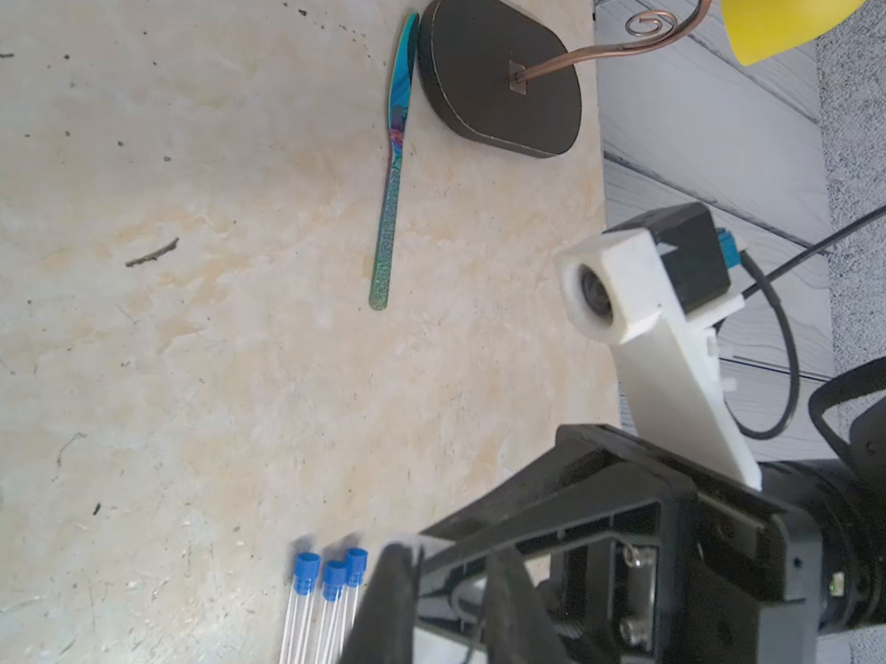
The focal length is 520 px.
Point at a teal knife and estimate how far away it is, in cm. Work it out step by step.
Pixel: (399, 96)
Endpoints: (375, 310), (409, 17)
Size in pixels = sqrt((409 - 375)^2 + (310 - 17)^2) = 295 px
Actual size ≈ 21.9 cm
Distance = focal length * actual size / size in pixels = 520 * 21.9 / 295 = 38.6 cm
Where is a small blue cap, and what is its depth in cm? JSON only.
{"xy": [332, 566], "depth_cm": 34.9}
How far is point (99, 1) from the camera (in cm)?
26.7
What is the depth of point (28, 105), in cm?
24.5
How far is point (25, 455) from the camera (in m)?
0.242
